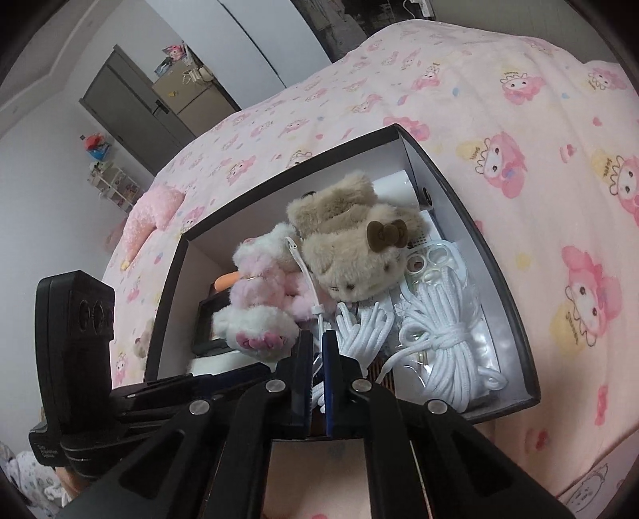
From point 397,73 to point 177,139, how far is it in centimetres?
258.1

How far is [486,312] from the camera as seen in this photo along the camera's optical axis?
5.21 inches

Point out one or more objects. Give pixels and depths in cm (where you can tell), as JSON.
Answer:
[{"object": "pink-white plush", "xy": [258, 300], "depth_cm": 17.6}, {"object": "tan plush", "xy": [348, 252], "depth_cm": 15.7}, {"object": "pink patterned bedspread", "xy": [519, 120]}, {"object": "pink pillow", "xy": [152, 212], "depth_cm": 64.1}, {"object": "black box", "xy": [493, 266], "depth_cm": 10.0}]

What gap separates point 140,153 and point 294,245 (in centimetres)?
314.6

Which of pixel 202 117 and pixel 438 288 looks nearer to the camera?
pixel 438 288

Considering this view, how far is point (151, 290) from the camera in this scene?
47.1 cm

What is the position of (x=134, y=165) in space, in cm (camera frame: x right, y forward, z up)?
(-214.8, 211.8, 127.9)

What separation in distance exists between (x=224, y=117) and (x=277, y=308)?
209.5 cm

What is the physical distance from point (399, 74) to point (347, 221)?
537 mm

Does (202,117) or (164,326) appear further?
(202,117)

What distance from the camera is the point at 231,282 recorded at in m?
0.27

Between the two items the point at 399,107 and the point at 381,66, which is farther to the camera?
the point at 381,66

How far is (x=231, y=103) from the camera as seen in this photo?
5.073ft

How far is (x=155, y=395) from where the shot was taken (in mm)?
121

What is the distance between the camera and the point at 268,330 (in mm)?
163

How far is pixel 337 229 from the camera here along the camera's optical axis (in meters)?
0.17

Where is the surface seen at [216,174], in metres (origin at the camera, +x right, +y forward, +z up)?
(-0.273, 0.596, 0.269)

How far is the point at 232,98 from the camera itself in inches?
58.03
